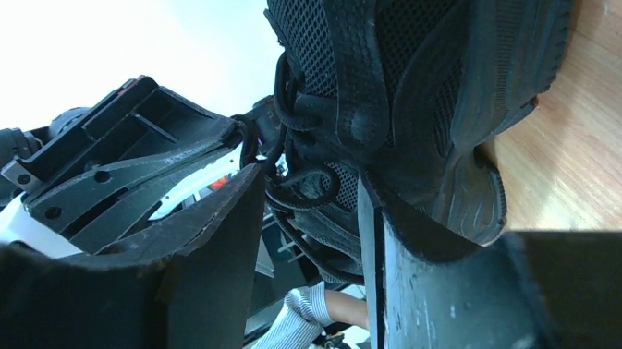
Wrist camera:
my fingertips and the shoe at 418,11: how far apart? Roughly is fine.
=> 77 millimetres
